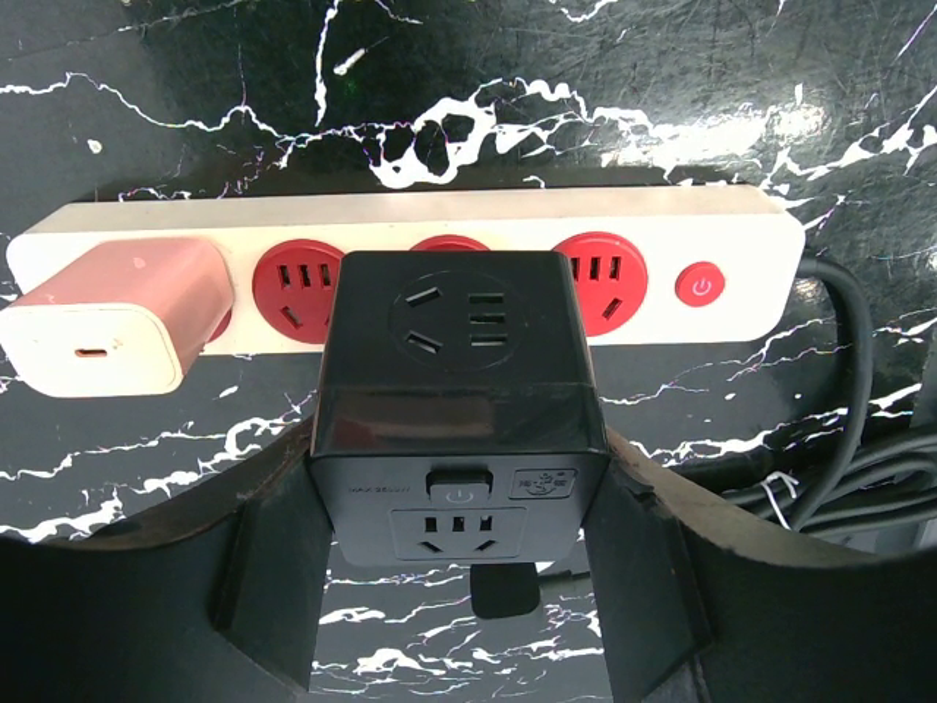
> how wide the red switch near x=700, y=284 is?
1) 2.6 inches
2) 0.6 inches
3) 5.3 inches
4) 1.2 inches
2) 0.6 inches
